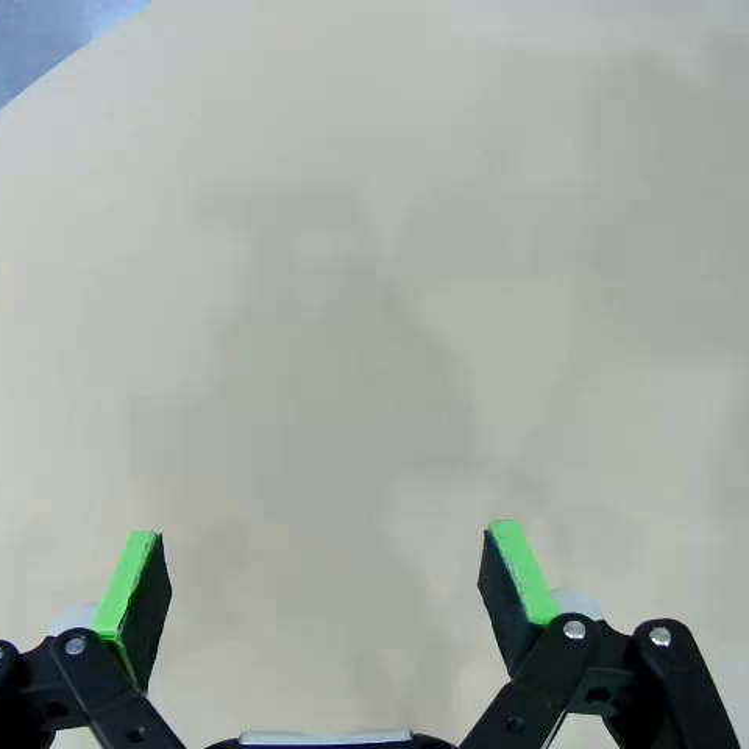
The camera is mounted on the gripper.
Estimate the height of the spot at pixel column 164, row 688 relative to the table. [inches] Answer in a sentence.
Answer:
It's 0.0 in up.
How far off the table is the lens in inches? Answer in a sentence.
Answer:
The camera is at 10.0 in.
